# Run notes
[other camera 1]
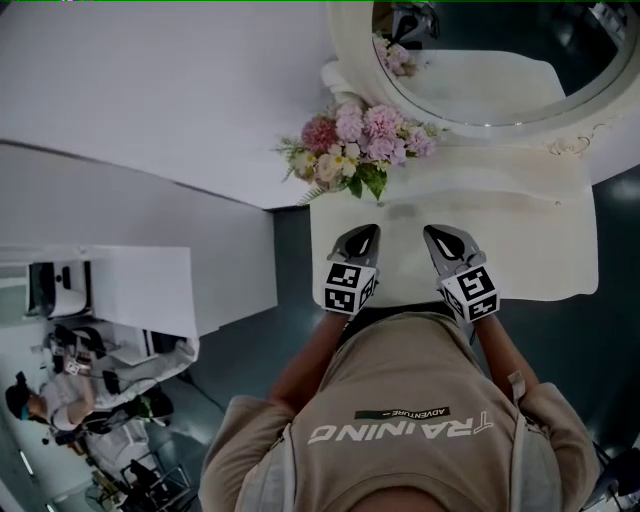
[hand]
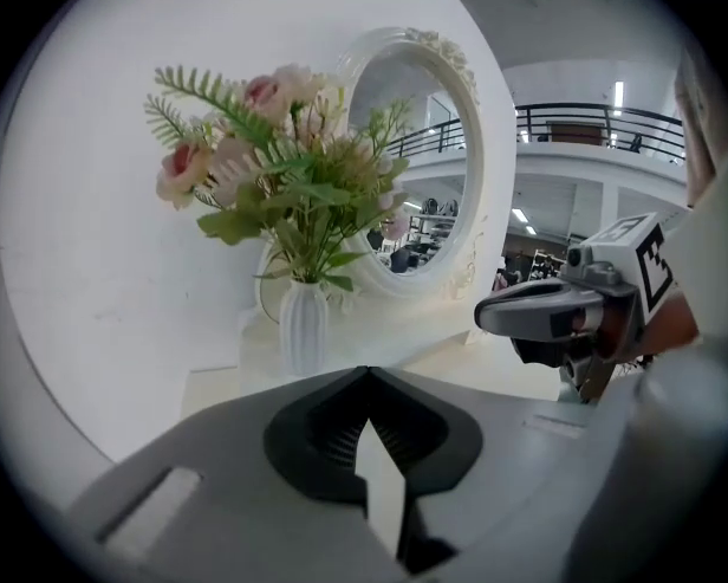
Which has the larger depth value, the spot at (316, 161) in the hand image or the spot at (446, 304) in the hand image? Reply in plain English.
From the camera's viewpoint, the farther of the spot at (316, 161) in the hand image and the spot at (446, 304) in the hand image is the spot at (446, 304) in the hand image.

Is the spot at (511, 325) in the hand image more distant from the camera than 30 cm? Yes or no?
no

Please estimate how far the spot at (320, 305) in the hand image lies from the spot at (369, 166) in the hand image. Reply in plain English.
The Euclidean distance from the spot at (320, 305) in the hand image to the spot at (369, 166) in the hand image measures 15.2 cm.

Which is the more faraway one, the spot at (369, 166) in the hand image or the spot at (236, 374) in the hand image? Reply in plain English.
Of the pair the spot at (369, 166) in the hand image and the spot at (236, 374) in the hand image, the one farther out is the spot at (236, 374) in the hand image.

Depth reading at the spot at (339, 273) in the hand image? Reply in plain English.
Along the camera's viewing axis, the spot at (339, 273) in the hand image is 31.0 cm out.

